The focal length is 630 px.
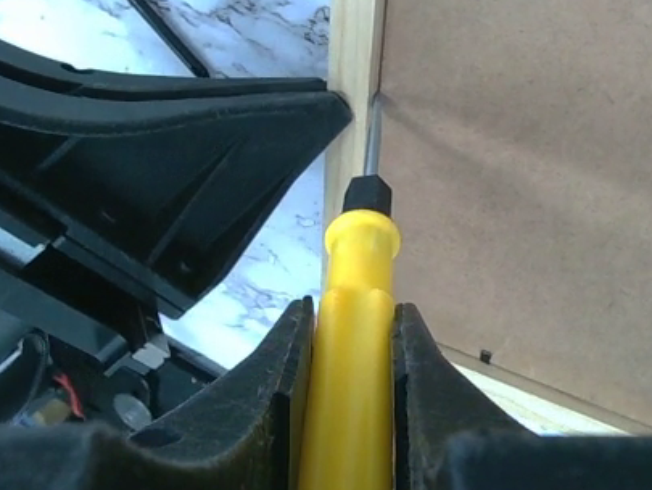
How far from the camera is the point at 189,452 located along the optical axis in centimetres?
7.1

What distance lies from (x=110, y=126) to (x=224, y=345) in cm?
19.8

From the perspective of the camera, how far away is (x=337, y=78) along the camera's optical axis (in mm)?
210

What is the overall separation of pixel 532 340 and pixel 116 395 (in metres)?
0.279

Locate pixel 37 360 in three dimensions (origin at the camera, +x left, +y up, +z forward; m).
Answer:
(0.178, -0.072, 0.409)

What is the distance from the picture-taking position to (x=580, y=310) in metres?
0.214

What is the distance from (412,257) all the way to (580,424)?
9.1 centimetres

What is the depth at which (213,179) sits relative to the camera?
0.194m

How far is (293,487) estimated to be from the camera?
0.269ft

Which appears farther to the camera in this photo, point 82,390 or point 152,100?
point 82,390

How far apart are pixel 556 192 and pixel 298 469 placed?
142 millimetres

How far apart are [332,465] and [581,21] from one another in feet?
0.444

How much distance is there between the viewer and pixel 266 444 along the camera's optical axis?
0.242ft

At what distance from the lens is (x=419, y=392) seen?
0.299ft

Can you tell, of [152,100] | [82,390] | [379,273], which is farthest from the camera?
[82,390]

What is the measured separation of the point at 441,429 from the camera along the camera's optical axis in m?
0.077

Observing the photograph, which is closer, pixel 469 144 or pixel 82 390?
pixel 469 144

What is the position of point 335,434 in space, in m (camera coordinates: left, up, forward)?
(-0.002, -0.032, 0.106)

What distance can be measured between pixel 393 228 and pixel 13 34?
0.246m

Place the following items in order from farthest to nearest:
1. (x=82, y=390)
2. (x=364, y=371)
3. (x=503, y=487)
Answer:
(x=82, y=390)
(x=364, y=371)
(x=503, y=487)

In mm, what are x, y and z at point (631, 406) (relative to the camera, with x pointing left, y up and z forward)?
(-112, -60, 223)

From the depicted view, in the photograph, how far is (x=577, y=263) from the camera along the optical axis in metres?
0.205

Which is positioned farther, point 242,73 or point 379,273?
point 242,73
